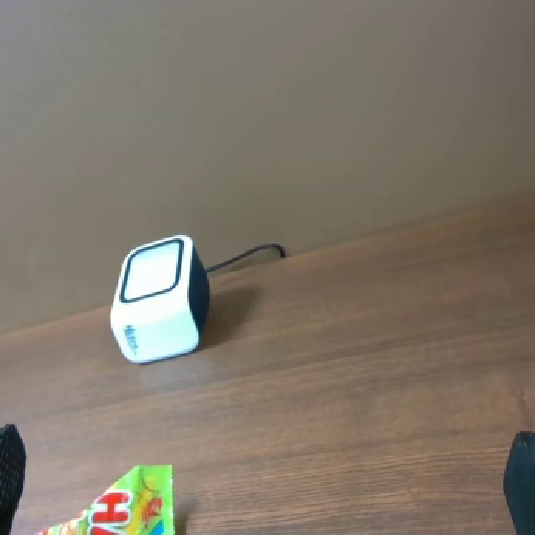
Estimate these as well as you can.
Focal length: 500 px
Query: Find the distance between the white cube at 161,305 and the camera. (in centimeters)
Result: 50.3cm
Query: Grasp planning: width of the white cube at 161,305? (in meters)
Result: 0.112m
